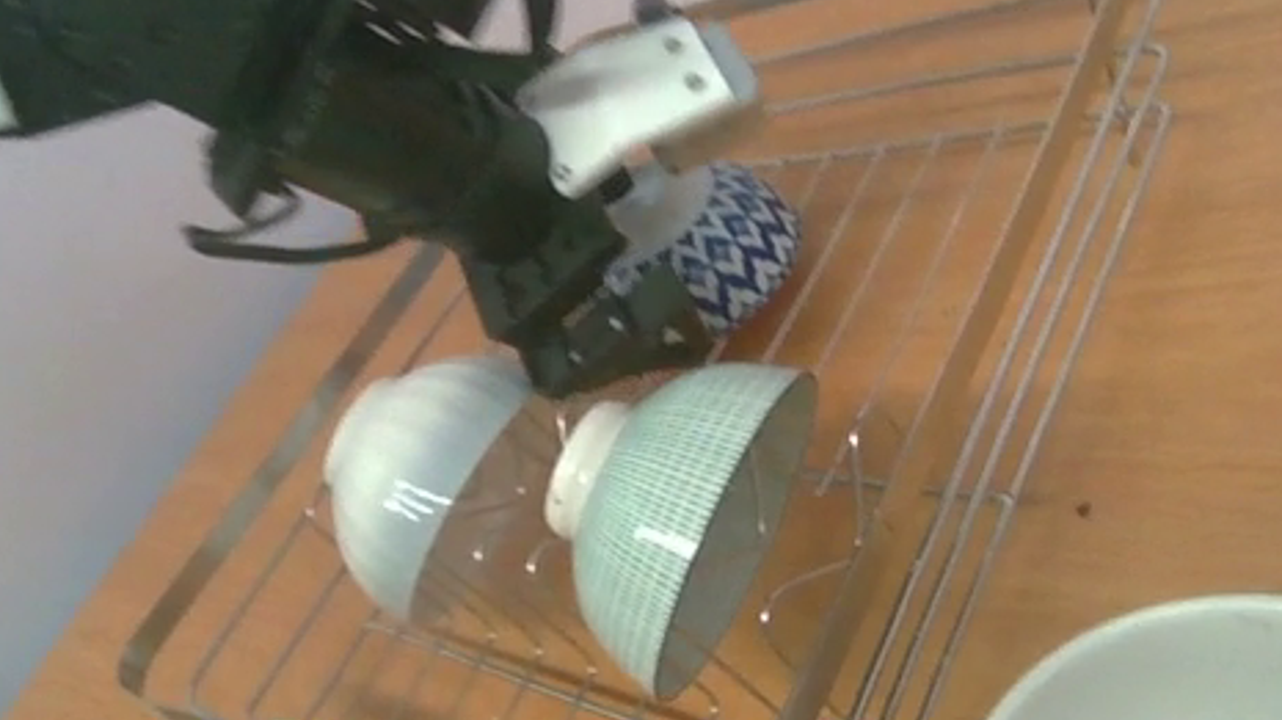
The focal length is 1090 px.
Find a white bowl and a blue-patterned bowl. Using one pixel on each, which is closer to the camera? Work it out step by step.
White bowl: pixel (406, 448), depth ~ 40.4 cm
Blue-patterned bowl: pixel (715, 222), depth ~ 47.6 cm
Depths: 40.4 < 47.6
Closer to the camera: white bowl
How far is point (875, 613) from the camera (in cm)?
37.8
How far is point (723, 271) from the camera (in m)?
0.47
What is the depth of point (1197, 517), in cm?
33.2
